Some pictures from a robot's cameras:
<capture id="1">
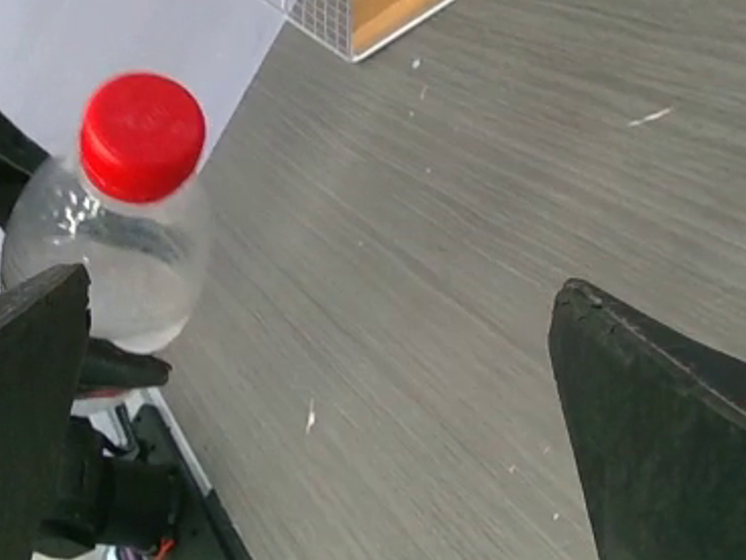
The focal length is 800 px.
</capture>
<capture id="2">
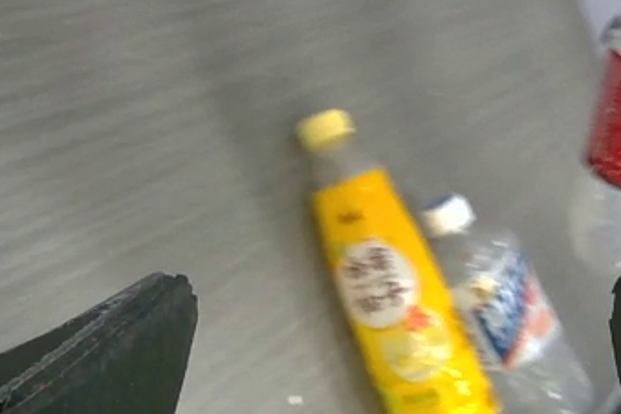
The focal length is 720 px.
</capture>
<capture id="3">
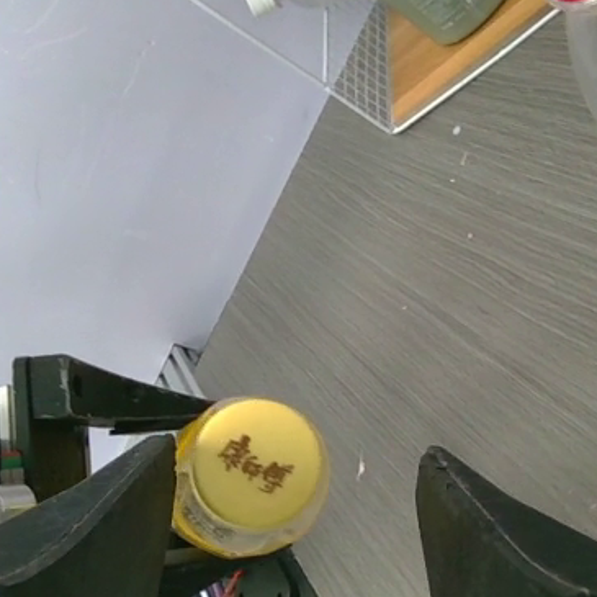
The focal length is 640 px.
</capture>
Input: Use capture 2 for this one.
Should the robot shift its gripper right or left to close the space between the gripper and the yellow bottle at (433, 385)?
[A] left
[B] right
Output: B
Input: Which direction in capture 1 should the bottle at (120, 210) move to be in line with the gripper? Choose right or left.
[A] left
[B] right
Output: B
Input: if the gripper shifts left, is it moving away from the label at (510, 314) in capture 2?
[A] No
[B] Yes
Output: B
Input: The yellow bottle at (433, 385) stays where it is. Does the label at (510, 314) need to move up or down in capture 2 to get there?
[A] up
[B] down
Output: B
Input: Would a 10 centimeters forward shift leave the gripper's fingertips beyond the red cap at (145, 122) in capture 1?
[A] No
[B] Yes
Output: B
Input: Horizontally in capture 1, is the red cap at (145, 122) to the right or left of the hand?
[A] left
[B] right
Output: A
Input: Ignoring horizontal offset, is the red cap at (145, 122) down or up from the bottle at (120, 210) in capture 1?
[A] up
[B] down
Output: A
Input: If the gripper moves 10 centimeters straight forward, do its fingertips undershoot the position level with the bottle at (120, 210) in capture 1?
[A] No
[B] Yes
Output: A
